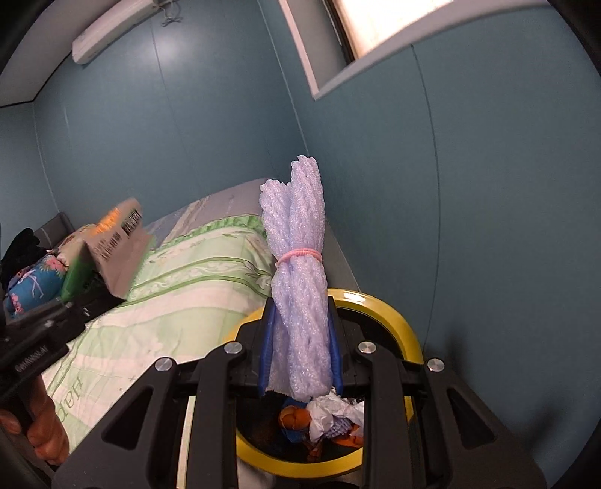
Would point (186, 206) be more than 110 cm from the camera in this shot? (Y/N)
Y

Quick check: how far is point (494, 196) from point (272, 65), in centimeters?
167.0 cm

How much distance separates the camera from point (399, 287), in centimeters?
48.9 cm

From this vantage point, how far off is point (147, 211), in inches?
65.2 in

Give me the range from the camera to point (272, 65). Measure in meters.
1.246 m

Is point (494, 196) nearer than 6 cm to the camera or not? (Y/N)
N

